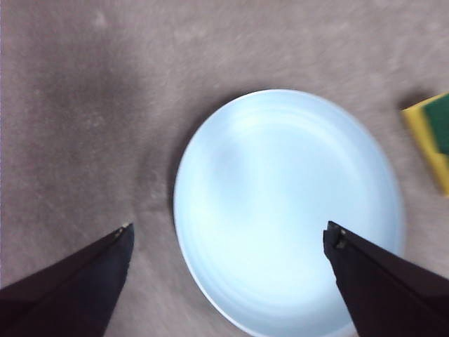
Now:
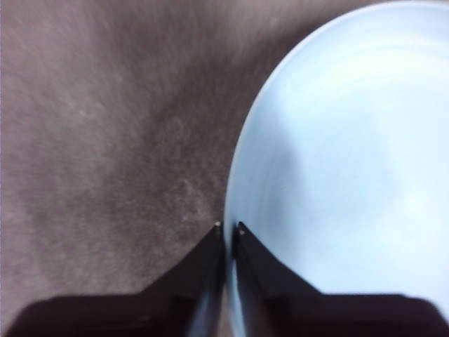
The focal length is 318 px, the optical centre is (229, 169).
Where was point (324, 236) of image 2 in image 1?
[242, 208]
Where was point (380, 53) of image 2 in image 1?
[275, 111]
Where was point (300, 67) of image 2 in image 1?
[234, 111]
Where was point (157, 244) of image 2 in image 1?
[136, 208]
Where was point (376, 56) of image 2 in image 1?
[273, 112]
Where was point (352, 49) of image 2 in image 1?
[261, 107]
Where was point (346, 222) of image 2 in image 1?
[254, 202]
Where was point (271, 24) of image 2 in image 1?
[218, 87]
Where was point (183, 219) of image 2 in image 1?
[155, 193]
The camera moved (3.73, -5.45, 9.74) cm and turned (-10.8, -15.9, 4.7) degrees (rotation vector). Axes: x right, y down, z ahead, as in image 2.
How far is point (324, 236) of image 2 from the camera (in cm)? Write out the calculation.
Same point in image 1: (242, 208)
Lens distortion: small
With the camera's turn undone = (242, 208) rotated by (10.8, 15.9, -4.7) degrees = (335, 143)
Parallax in y = 143 − 236 = -93 px
Pixels from centre = 143 − 169 = -26 px
Depth = (focal length × move down − pixels from centre × move ahead) ÷ parallax = (318 × (-5.45) − (-26) × 9.74) ÷ (-93) = (-1733.1 − (-253.24)) ÷ (-93) = -1479.86 ÷ (-93) = 15.9 cm
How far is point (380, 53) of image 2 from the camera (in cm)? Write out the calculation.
Same point in image 1: (275, 111)
Lens distortion: small
With the camera's turn undone = (275, 111) rotated by (10.8, 15.9, -4.7) degrees = (369, 30)
Parallax in y = 30 − 53 = -23 px
Pixels from centre = 30 − 169 = -139 px
Depth = (focal length × move down − pixels from centre × move ahead) ÷ parallax = (318 × (-5.45) − (-139) × 9.74) ÷ (-23) = (-1733.1 − (-1353.86)) ÷ (-23) = -379.24 ÷ (-23) = 16.5 cm
